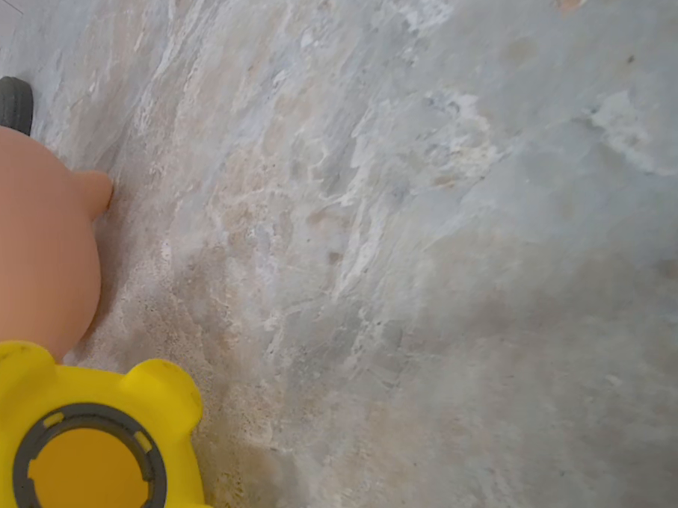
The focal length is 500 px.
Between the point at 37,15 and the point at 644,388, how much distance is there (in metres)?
0.530

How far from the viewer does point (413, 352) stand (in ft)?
0.503

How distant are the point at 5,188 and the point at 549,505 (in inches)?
9.03

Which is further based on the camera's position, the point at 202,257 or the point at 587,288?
the point at 202,257

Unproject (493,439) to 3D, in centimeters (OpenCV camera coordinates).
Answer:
(3.8, 4.5, 13.4)

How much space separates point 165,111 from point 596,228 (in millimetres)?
214

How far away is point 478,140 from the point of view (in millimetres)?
164

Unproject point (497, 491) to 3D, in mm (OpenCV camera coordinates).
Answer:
(39, 56, 129)

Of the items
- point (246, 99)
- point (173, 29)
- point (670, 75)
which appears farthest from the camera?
point (173, 29)

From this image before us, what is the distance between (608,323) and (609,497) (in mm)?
36

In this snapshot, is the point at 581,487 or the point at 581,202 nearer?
the point at 581,487

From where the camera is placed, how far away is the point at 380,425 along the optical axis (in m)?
0.151

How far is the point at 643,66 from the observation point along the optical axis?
147 millimetres

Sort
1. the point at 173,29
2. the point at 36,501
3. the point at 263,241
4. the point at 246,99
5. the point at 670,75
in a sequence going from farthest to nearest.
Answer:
the point at 173,29 > the point at 246,99 > the point at 263,241 > the point at 670,75 > the point at 36,501

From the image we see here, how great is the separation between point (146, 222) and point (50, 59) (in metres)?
0.244

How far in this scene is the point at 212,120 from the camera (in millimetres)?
245

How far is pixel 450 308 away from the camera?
0.498ft

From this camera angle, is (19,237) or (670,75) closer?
(670,75)

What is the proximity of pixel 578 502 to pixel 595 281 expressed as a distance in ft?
0.157

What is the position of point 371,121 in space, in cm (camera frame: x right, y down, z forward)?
(0.8, -4.0, 18.9)

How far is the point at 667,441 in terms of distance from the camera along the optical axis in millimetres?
117

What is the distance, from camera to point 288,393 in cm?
17.4

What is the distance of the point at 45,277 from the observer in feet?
0.699
